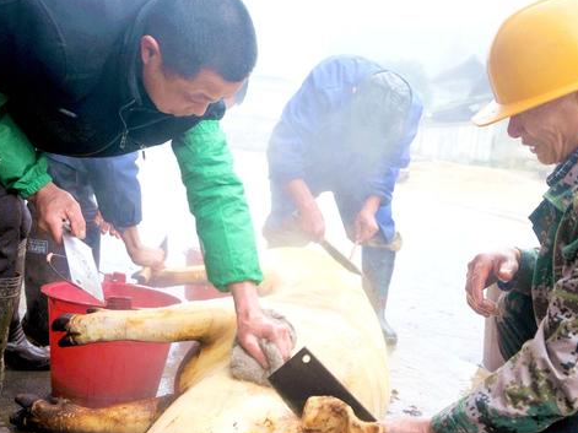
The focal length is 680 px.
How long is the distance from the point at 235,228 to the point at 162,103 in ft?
1.93

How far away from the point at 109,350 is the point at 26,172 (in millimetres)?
896

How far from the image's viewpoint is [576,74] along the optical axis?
2.12 m

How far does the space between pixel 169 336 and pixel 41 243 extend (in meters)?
1.38

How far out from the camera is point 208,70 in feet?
7.48

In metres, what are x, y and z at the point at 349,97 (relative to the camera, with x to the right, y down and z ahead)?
(0.44, -0.87, 4.95)

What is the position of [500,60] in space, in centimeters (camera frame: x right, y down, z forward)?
(74, -54, 233)

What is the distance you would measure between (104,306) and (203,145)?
89cm

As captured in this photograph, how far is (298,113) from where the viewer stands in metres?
4.96

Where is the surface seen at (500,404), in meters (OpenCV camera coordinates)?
(0.63, 0.56, 1.98)

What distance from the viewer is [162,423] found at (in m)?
2.12

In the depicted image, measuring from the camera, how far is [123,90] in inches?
96.4

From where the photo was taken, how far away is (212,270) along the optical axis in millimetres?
2731

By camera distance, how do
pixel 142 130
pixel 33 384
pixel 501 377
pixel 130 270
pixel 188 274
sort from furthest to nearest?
pixel 130 270 > pixel 188 274 > pixel 33 384 > pixel 142 130 > pixel 501 377

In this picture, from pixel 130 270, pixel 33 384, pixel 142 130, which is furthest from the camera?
pixel 130 270

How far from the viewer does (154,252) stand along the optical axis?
4161mm

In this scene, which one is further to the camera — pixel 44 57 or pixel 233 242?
pixel 233 242

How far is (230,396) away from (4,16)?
4.74 ft

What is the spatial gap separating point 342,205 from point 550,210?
9.62 ft

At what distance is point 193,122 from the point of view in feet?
9.07

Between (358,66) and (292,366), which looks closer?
(292,366)

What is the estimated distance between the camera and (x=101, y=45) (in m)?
2.41
